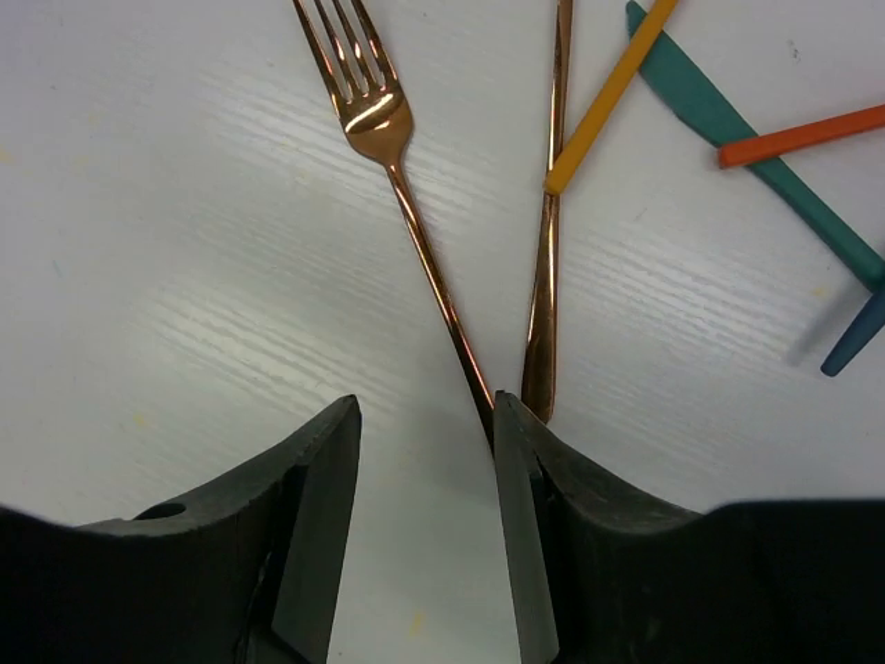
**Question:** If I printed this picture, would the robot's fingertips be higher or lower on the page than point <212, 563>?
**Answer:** Higher.

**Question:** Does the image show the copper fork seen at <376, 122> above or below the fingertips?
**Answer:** Above.

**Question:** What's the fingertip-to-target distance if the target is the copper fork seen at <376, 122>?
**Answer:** 3.8 inches.

